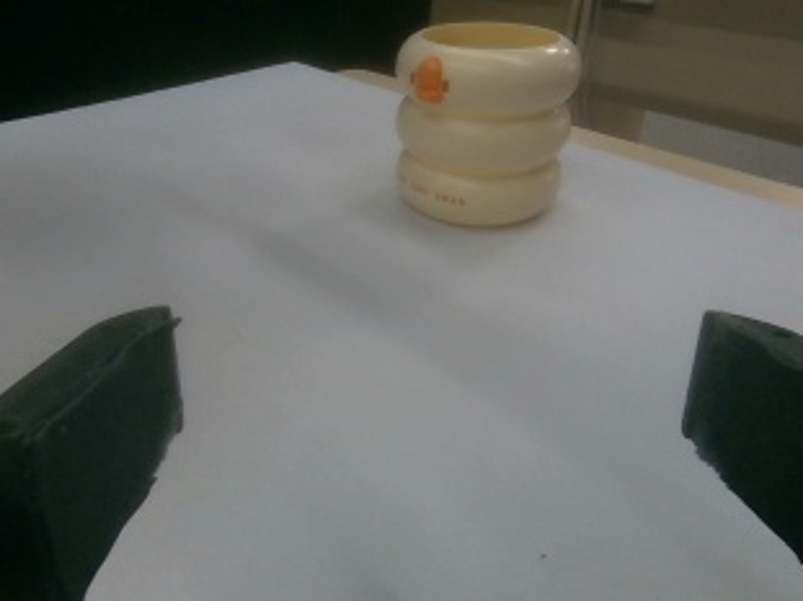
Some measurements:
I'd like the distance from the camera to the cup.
~27.9 cm

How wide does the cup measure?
~9.5 cm

